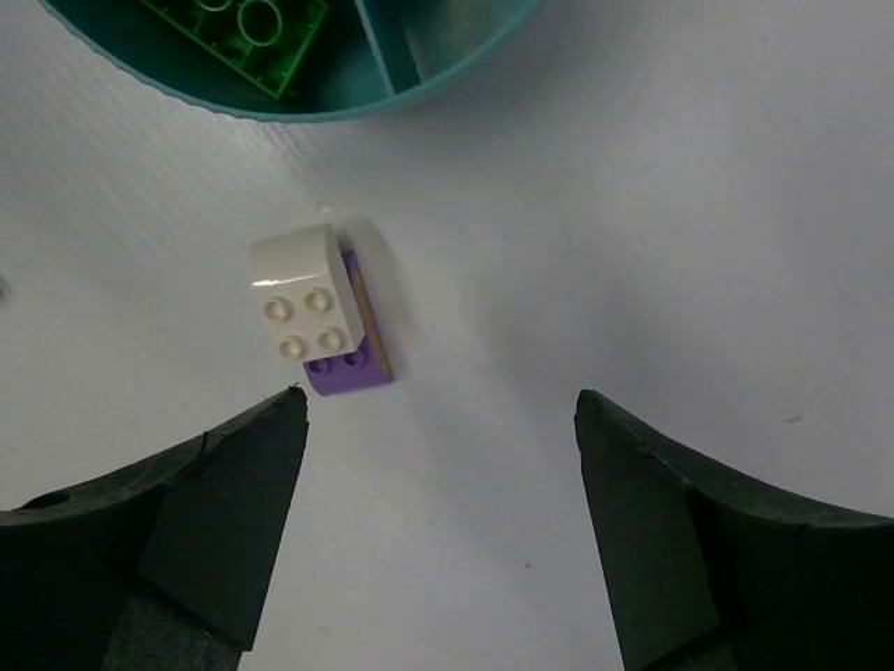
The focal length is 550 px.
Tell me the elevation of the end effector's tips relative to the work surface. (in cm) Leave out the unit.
9.8
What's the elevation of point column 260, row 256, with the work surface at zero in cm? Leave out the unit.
3.0
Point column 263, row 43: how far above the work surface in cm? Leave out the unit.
5.0
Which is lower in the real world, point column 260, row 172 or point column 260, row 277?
point column 260, row 172
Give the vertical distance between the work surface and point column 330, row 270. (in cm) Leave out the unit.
3.6
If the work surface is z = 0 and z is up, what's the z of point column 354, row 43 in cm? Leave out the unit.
3.0
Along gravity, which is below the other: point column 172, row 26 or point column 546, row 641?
point column 546, row 641
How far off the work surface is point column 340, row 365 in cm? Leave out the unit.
2.0
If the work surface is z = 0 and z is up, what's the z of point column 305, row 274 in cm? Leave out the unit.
3.6
